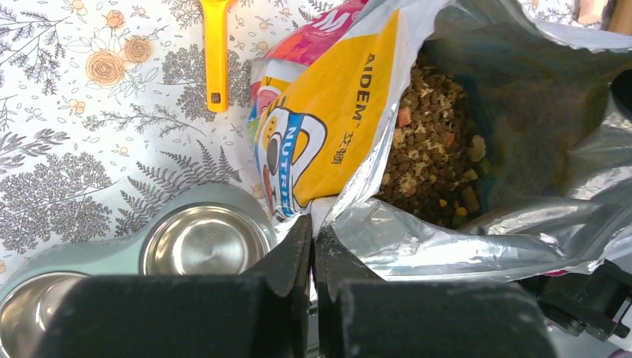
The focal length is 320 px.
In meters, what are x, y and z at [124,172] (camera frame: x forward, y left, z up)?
(0.365, 0.222, 0.011)

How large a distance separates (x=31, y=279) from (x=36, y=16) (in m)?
0.28

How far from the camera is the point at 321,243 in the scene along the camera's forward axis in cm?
10.6

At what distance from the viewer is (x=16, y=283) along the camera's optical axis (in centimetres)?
30.4

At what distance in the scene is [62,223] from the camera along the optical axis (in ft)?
1.17

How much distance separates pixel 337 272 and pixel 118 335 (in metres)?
0.06

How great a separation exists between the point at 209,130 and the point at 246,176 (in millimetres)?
70

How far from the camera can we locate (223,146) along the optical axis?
0.39 m

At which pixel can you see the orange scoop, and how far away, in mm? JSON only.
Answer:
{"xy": [215, 52], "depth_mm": 346}

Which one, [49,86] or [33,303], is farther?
[49,86]

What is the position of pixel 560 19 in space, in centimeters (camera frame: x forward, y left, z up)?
(46.8, -35.8, 24.1)

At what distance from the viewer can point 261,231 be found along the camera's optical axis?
0.35 m

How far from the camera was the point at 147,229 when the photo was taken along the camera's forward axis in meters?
0.33

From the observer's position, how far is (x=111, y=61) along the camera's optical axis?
1.172ft

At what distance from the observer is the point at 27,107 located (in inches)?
13.53

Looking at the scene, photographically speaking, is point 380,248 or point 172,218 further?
point 172,218

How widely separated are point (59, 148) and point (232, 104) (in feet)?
0.64
